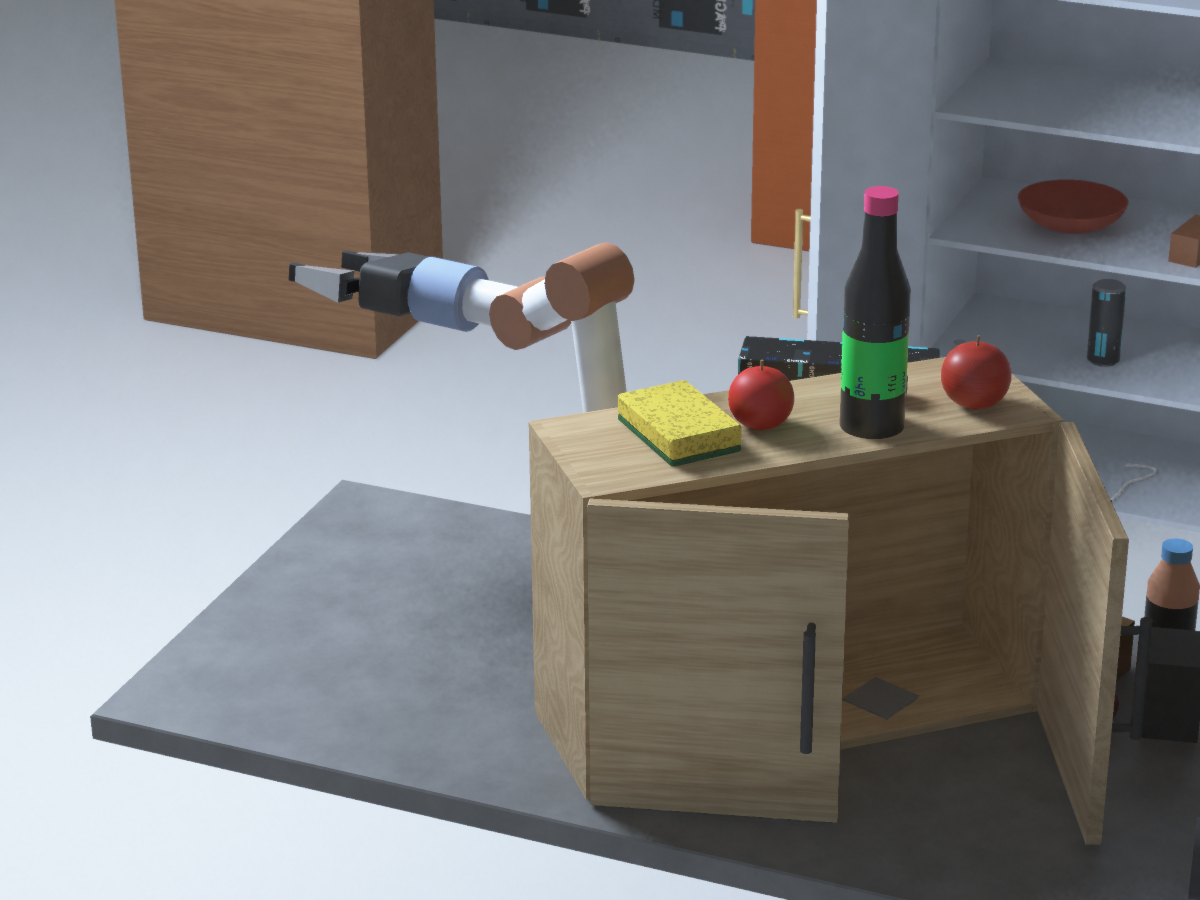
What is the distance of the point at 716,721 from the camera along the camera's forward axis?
96.49 inches

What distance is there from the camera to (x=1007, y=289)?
4.58 m

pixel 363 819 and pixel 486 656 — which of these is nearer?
pixel 486 656

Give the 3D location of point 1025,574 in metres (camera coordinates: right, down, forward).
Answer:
(0.413, 0.121, 2.621)

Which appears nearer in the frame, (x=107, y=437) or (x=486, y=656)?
(x=486, y=656)

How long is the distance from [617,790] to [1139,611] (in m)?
1.77

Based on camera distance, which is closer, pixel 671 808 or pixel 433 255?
pixel 671 808

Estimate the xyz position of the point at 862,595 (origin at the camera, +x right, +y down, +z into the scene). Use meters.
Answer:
(0.266, 0.147, 2.728)

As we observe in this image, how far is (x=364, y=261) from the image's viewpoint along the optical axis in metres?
2.90

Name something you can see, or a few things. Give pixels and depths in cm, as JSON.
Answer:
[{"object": "sponge", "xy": [679, 423], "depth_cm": 245.3}]

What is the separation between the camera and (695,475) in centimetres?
241.9

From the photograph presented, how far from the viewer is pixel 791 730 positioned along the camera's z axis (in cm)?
244.4

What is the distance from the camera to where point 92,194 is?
5655mm

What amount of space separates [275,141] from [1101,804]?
106.81 inches

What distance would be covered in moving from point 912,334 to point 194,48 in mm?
1400

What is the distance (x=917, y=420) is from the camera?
2515mm

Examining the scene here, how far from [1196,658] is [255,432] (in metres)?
2.38

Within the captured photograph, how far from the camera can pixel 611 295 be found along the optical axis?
2.59m
